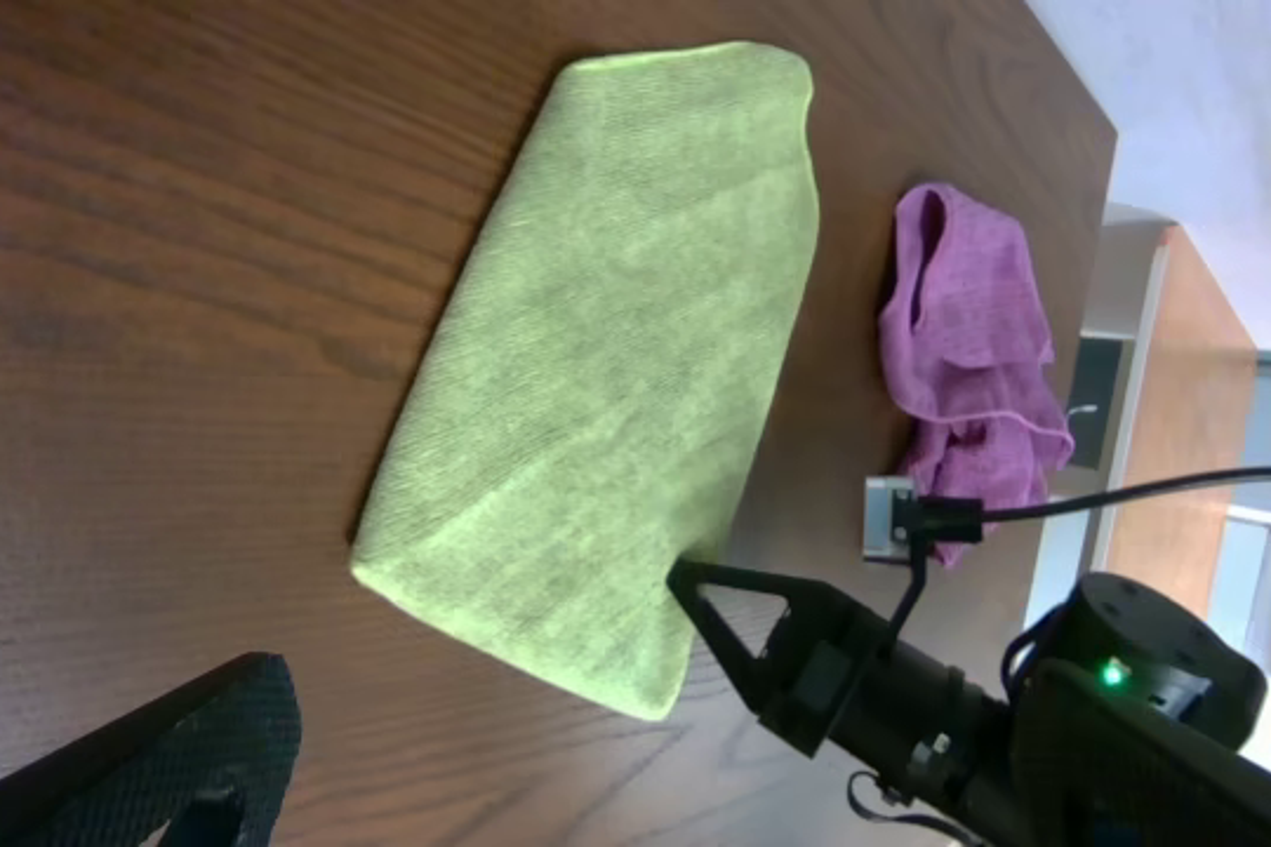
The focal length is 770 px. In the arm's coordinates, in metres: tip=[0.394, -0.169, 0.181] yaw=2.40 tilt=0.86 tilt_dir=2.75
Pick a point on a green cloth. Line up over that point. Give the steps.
Green cloth: at (561, 478)
Where the gripper would land: (162, 449)
Offset right in the image ≈ 0.140 m
Offset up in the image ≈ -0.033 m
Image right, in the arm's axes = (cos(yaw), sin(yaw)) = (cos(2.40), sin(2.40)) = (-0.737, 0.675)
Image up, in the arm's axes = (-sin(yaw), cos(yaw)) = (-0.675, -0.737)
Move = offset right × image right + offset up × image up = 0.140 × (-0.737, 0.675) + (-0.033) × (-0.675, -0.737) = (-0.081, 0.119) m
New position = tip + move = (0.394, -0.169) + (-0.081, 0.119) = (0.313, -0.050) m
Distance to move = √((-0.081)² + 0.119²) = 0.144 m
Lined up to begin with (within 0.02 m)? 0.144 ≥ 0.02, so no
